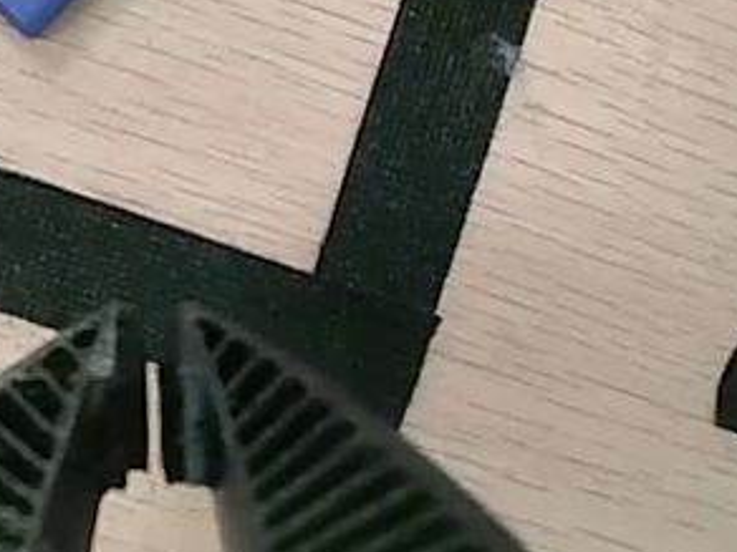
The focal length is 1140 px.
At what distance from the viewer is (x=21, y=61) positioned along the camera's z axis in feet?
0.49

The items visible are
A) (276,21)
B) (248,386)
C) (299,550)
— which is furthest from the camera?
(276,21)

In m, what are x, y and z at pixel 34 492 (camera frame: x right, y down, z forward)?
(-0.029, 0.019, 0.097)

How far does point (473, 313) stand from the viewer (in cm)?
16.7

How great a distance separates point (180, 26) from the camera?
0.15 meters

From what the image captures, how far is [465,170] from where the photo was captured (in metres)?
0.17

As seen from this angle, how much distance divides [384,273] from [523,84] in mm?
33

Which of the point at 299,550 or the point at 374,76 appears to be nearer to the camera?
the point at 299,550

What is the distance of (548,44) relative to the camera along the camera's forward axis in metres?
0.17

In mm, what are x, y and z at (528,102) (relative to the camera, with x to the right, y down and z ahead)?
(23, -25, 166)

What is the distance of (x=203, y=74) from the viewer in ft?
0.51

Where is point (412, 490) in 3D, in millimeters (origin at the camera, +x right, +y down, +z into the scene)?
(4, 18, 98)

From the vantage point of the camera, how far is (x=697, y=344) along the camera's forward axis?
0.574 ft

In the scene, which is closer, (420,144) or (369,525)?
(369,525)

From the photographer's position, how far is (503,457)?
17.0 centimetres

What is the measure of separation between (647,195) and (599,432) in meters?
0.04

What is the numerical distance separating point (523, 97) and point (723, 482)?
6.4 centimetres

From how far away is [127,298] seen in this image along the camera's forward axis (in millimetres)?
156

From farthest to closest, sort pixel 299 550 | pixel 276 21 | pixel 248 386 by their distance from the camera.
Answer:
1. pixel 276 21
2. pixel 248 386
3. pixel 299 550

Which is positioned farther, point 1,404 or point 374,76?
point 374,76

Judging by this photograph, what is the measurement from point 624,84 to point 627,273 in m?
0.03
